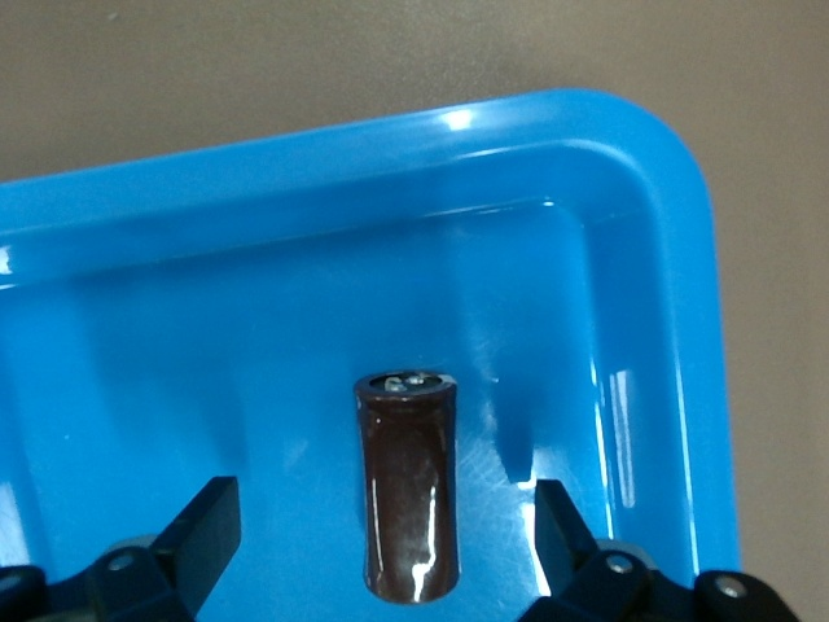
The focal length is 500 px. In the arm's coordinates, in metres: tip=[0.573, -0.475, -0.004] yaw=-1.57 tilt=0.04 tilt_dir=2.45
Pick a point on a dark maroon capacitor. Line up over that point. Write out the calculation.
Dark maroon capacitor: at (404, 407)
Where the gripper would land: (387, 506)
Error right in the image ≈ 0.008 m
Error up in the image ≈ 0.040 m
Image right, in the arm's axes = (cos(yaw), sin(yaw)) = (cos(-1.57), sin(-1.57)) = (0.001, -1.000)
Image up, in the arm's axes = (-sin(yaw), cos(yaw)) = (1.000, 0.001)
Move = error right · image right + error up · image up = 0.008 · (0.001, -1.000) + 0.040 · (1.000, 0.001) = (0.040, -0.008) m
Goal = tip + move = (0.573, -0.475) + (0.040, -0.008) = (0.613, -0.483) m
Distance to move = √(0.040² + (-0.008)²) = 0.041 m
Lined up before moving (within 0.02 m)? 0.041 ≥ 0.02, so no
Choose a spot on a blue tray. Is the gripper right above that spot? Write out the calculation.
Blue tray: at (513, 245)
Where the gripper would land: (387, 506)
Error right in the image ≈ 0.041 m
Error up in the image ≈ 0.084 m
Image right, in the arm's axes = (cos(yaw), sin(yaw)) = (cos(-1.57), sin(-1.57)) = (0.001, -1.000)
Image up, in the arm's axes = (-sin(yaw), cos(yaw)) = (1.000, 0.001)
Move = error right · image right + error up · image up = 0.041 · (0.001, -1.000) + 0.084 · (1.000, 0.001) = (0.084, -0.041) m
Goal = tip + move = (0.573, -0.475) + (0.084, -0.041) = (0.657, -0.516) m
Distance to move = √(0.084² + (-0.041)²) = 0.093 m
Lined up (within 0.02 m)? 0.093 ≥ 0.02, so no
